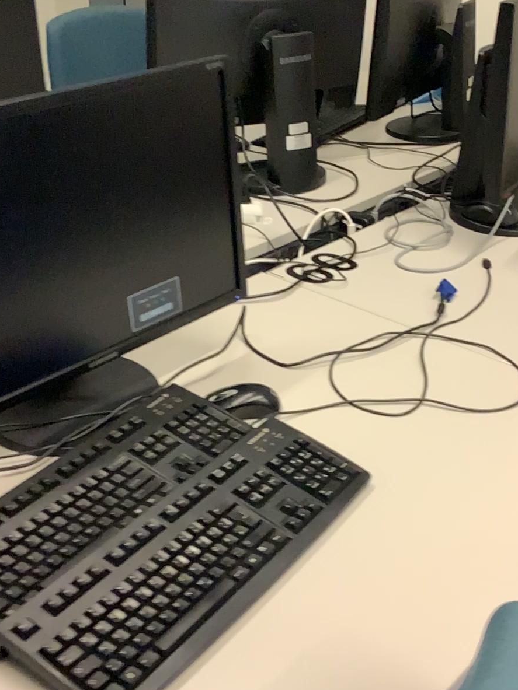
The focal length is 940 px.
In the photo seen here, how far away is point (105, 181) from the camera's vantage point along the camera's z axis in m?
1.21

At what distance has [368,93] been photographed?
2.32 metres

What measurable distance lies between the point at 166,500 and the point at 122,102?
0.50m

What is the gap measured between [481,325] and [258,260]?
488mm

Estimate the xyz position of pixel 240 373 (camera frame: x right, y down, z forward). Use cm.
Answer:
(-3, 4, 142)

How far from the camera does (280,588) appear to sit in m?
1.02

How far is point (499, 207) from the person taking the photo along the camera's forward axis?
1853mm

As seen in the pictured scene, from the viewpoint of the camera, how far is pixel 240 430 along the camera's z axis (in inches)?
48.0

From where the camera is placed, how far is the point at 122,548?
1.03m

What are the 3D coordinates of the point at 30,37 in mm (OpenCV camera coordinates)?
(-367, -496, 1526)

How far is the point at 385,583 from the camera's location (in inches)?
40.4

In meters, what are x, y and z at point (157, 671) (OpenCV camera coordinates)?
(-0.10, 0.31, 0.90)

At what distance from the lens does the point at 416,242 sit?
1.89 meters

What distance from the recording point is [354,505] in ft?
3.75
